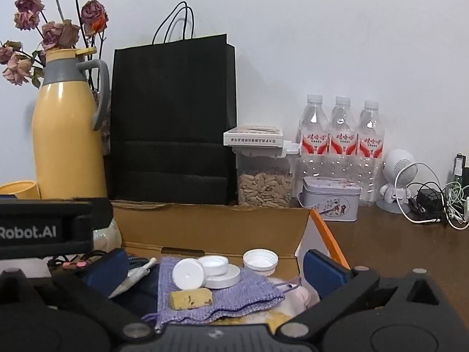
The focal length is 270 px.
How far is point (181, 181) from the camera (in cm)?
51.0
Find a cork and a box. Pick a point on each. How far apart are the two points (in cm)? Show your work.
Cork: pixel (190, 299), depth: about 19.1 cm
Box: pixel (216, 227), depth: about 33.2 cm
Gap across the image: about 4.1 cm
Depth gap = 33.2 - 19.1 = 14.1 cm
Straight-line distance = sqrt(gap across the image^2 + depth gap^2) = sqrt(4.1^2 + 14.1^2) = 14.7 cm
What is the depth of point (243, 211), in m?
0.321
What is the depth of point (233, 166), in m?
0.496
